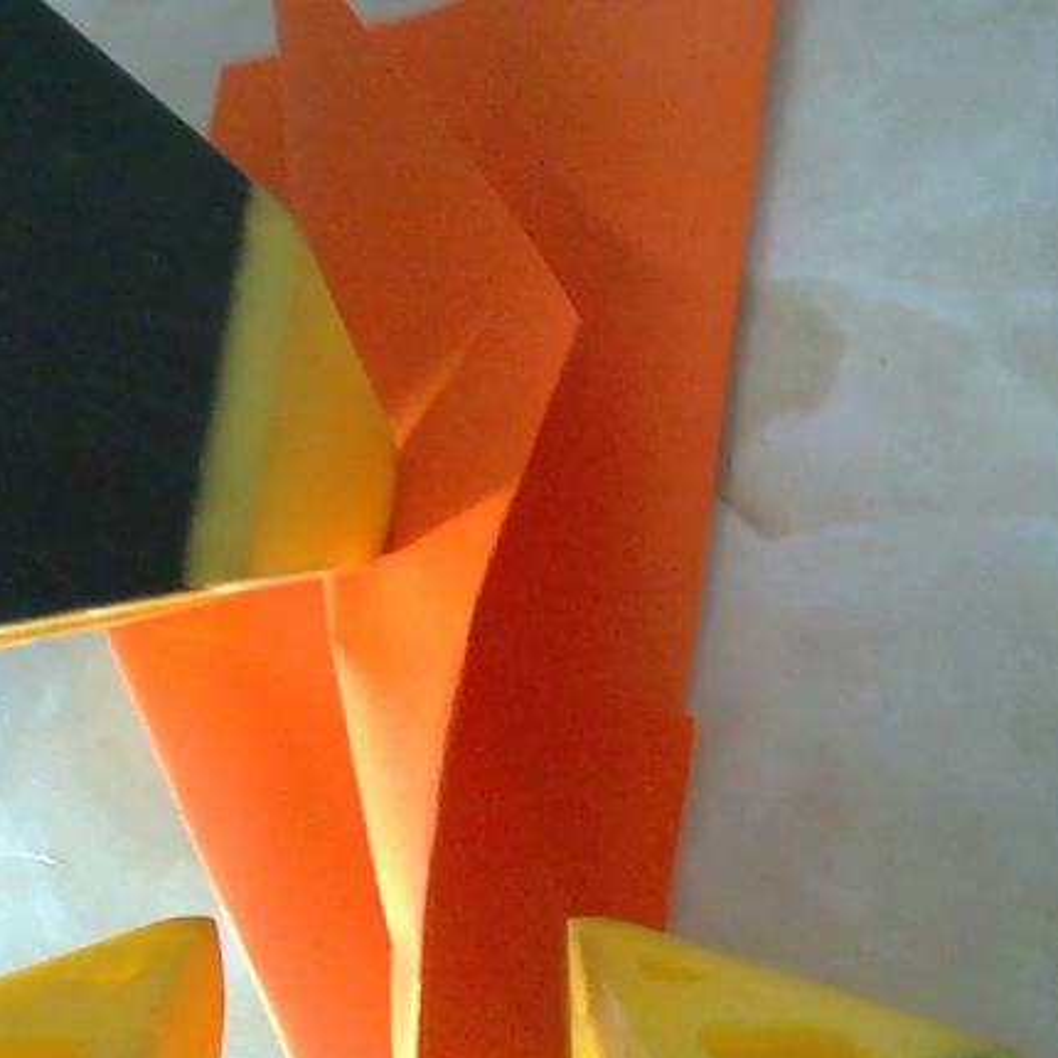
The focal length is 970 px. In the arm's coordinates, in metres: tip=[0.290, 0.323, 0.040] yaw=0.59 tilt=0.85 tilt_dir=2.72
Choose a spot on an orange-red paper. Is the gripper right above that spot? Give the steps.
Orange-red paper: at (421, 751)
Where the gripper would land: (493, 944)
Error right in the image: about -0.004 m
Error up in the image: about 0.022 m
Image right, in the arm's axes = (cos(yaw), sin(yaw)) = (cos(0.59), sin(0.59)) = (0.831, 0.556)
Image up, in the arm's axes = (-sin(yaw), cos(yaw)) = (-0.556, 0.831)
Move = error right * image right + error up * image up = -0.004 * (0.831, 0.556) + 0.022 * (-0.556, 0.831) = (-0.016, 0.016) m
Goal = tip + move = (0.290, 0.323) + (-0.016, 0.016) = (0.274, 0.339) m
Length of the move = sqrt((-0.016)^2 + 0.016^2) = 0.023 m
Lined up (within 0.02 m)? 0.023 >= 0.02, so no
